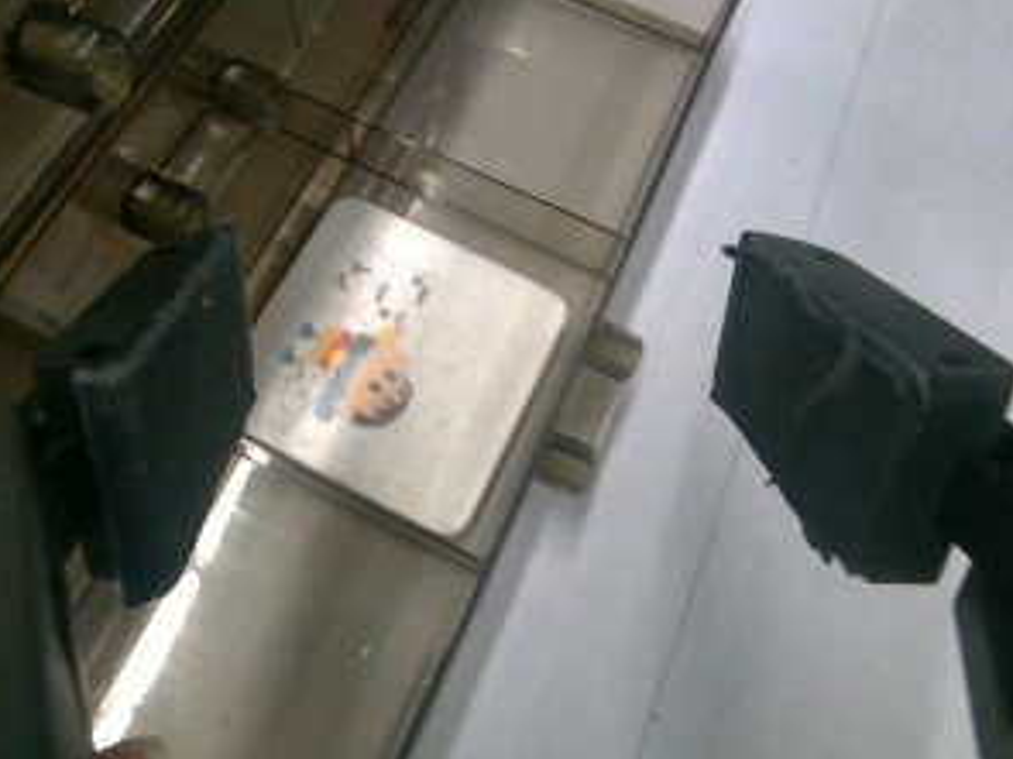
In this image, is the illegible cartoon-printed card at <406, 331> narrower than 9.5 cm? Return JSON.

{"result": true}

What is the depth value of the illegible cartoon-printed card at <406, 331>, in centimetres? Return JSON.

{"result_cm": 15.6}

